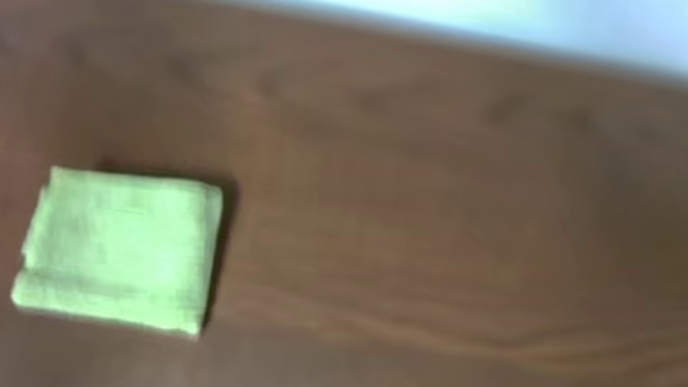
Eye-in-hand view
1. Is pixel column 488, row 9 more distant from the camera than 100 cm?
No
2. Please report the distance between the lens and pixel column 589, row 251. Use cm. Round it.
54 cm
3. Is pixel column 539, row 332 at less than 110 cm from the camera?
Yes
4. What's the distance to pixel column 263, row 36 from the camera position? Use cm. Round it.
65 cm
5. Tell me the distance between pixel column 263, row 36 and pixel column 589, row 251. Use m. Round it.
0.41 m
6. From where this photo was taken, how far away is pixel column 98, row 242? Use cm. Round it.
52 cm
